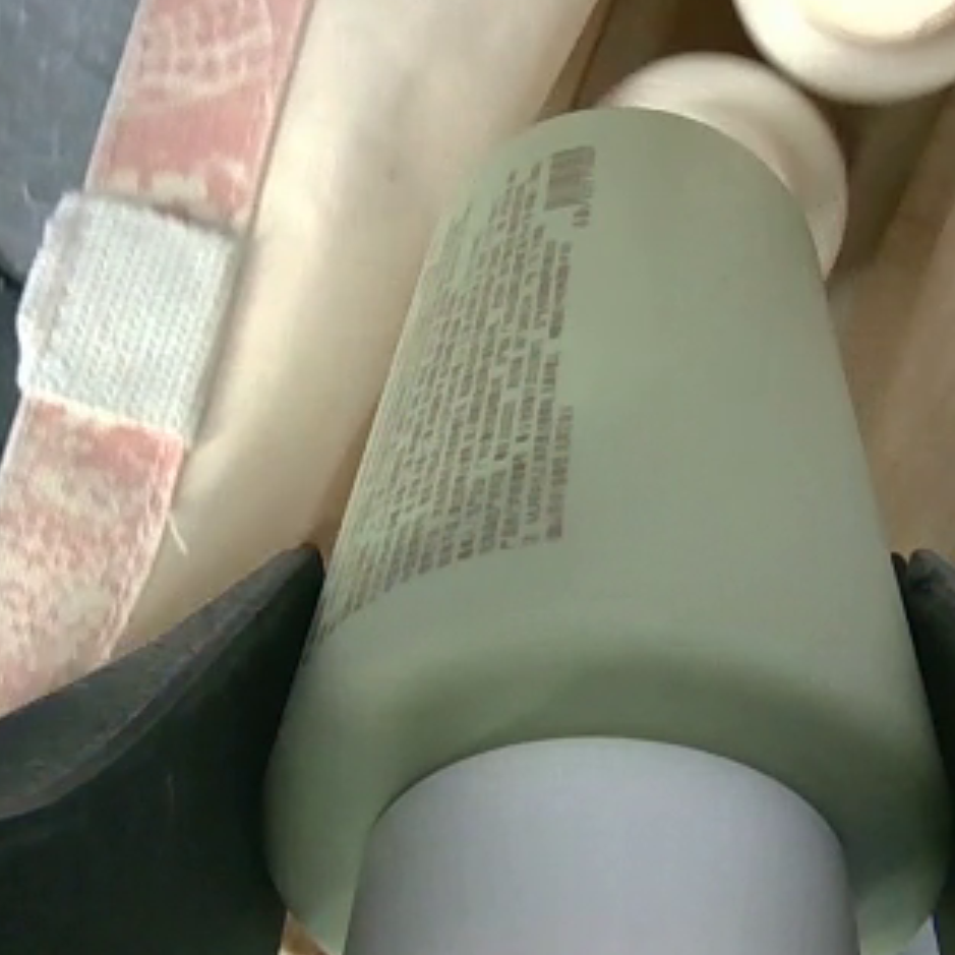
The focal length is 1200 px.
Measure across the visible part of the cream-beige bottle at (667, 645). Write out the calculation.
True span: about 5.7 cm
Opposite edges: (312, 645), (907, 645)
Span in the image = 907 - 312 = 595 px
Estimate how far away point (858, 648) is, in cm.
11.0
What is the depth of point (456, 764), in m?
0.103
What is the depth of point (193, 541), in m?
0.219
